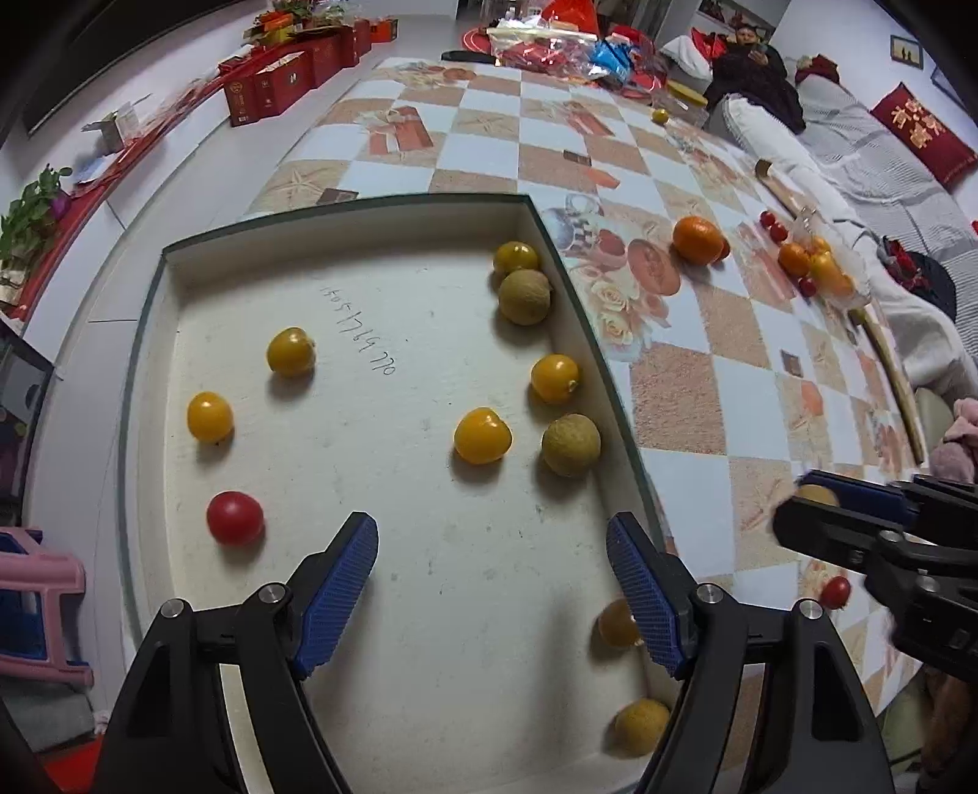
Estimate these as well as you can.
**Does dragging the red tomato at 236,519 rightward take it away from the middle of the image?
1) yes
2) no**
2

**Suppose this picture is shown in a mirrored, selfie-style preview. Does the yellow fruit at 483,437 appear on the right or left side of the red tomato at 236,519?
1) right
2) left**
2

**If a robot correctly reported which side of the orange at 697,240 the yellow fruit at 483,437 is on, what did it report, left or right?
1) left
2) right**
1

